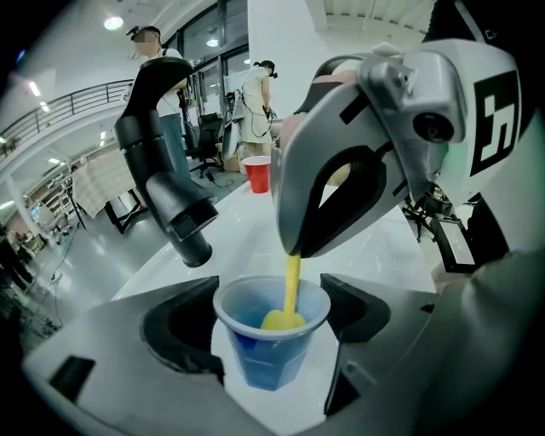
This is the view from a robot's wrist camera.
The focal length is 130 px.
The extra depth of the point at (222, 183) over the point at (220, 235) is 1533 millimeters.
The estimated depth of the point at (152, 220) from the camera is 1050 millimeters.
From the viewpoint of this photo, the point at (278, 185) is 82 millimeters away.
The camera sees the point at (259, 191) at a depth of 308 millimeters.
Comparing the point at (283, 291) and the point at (345, 249), the smaller distance from the camera belongs to the point at (283, 291).
